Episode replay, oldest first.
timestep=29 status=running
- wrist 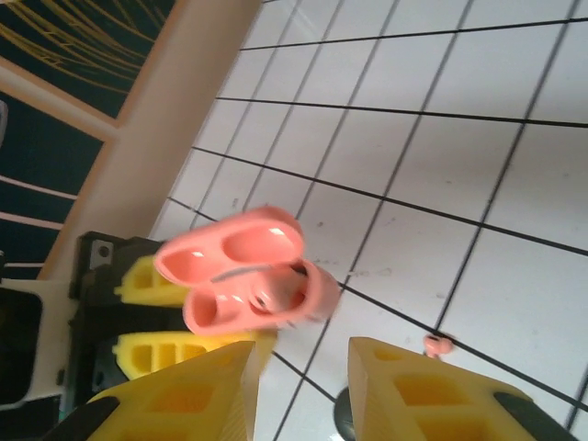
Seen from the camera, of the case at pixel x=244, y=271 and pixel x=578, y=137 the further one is pixel x=578, y=137.
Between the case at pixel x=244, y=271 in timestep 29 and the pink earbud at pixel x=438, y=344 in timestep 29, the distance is 226 mm.
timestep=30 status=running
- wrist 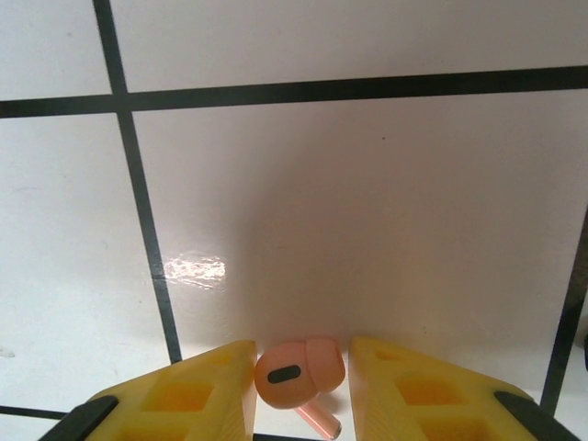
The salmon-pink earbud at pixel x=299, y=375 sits 88 mm from the camera.
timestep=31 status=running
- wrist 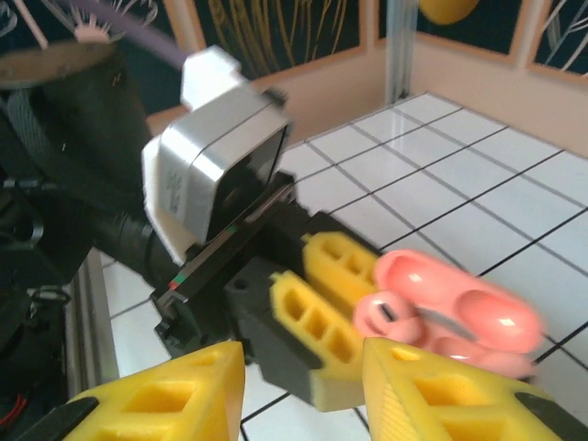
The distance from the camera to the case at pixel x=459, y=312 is 134 mm.
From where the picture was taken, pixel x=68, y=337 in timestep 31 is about 435 mm away.
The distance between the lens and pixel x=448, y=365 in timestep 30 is 72 mm.
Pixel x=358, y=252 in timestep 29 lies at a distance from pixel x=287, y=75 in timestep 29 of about 320 mm.
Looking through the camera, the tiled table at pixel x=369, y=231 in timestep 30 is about 82 mm away.
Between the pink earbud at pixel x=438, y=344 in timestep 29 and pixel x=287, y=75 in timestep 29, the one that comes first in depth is the pink earbud at pixel x=438, y=344 in timestep 29.
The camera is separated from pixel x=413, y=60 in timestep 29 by 412 mm.
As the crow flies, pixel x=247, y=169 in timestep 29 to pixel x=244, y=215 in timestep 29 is 425 mm.
